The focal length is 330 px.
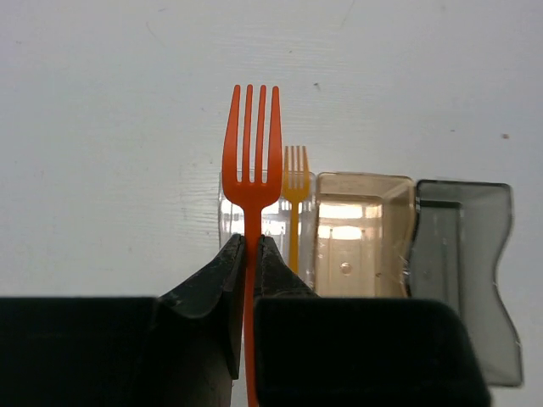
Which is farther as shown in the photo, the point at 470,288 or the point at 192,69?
the point at 192,69

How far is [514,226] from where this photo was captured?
33.2 cm

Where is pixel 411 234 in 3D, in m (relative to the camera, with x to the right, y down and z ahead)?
(0.122, 0.023, 0.275)

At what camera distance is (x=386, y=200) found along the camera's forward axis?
1.103 ft

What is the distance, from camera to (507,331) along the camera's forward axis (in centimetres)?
31.6

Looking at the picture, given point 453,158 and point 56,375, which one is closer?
point 56,375

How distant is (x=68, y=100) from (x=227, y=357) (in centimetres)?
37.7

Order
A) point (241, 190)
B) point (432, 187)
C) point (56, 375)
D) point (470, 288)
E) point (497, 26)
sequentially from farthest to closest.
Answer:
point (497, 26), point (470, 288), point (432, 187), point (241, 190), point (56, 375)

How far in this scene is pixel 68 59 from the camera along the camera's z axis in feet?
1.196

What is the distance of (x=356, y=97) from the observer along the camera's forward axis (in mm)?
356

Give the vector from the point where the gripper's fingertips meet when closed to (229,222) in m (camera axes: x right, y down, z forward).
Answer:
(-0.030, -0.001, 0.186)

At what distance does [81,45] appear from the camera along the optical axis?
36.7 cm

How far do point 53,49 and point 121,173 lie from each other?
0.166 m

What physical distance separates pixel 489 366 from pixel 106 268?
38.1 cm

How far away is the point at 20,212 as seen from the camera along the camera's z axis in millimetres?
339

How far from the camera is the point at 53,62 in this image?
36.4 centimetres

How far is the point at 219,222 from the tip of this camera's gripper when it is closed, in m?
0.190

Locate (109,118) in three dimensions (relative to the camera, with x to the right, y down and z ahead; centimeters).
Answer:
(-16.7, -9.5, 35.4)

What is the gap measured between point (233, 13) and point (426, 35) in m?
0.216

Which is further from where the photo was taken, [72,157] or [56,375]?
[72,157]

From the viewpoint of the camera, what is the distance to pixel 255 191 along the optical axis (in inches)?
5.13

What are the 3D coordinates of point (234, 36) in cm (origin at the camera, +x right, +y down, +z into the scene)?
(-3.4, -18.9, 36.7)

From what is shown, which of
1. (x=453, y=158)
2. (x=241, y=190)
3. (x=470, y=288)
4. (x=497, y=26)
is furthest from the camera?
(x=497, y=26)

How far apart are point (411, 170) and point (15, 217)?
0.410 metres

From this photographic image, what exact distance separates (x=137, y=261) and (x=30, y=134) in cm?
18.2

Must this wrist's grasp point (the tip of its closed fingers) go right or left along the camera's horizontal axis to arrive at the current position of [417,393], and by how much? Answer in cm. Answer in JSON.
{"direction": "right", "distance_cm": 1.9}

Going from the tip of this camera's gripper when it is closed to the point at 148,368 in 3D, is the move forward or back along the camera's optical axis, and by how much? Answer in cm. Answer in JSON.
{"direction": "back", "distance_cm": 11.2}
